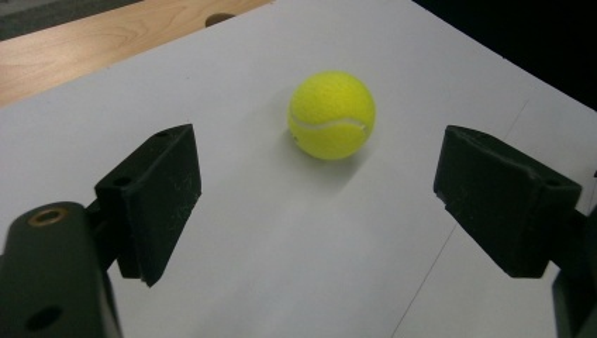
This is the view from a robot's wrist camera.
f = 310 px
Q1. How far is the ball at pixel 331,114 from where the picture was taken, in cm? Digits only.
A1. 20.4

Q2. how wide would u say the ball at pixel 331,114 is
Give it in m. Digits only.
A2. 0.063

